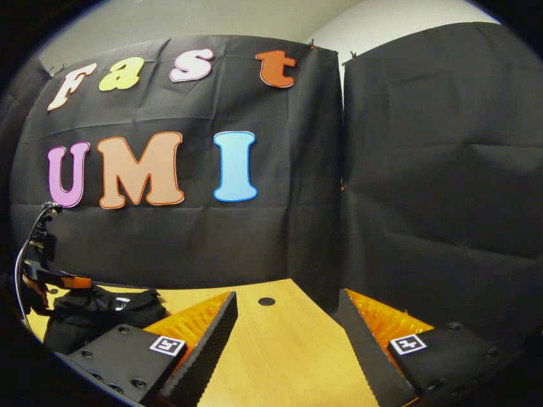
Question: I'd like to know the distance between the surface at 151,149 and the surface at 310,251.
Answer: approximately 82.3 cm

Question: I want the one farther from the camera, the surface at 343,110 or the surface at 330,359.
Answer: the surface at 343,110

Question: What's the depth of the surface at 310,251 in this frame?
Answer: approximately 89.5 cm

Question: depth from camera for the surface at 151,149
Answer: approximately 72.2 cm

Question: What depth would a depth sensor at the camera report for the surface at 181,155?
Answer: approximately 76.7 cm

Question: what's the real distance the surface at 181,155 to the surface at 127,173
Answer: approximately 23.9 cm

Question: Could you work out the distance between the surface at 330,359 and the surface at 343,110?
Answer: approximately 116.5 cm

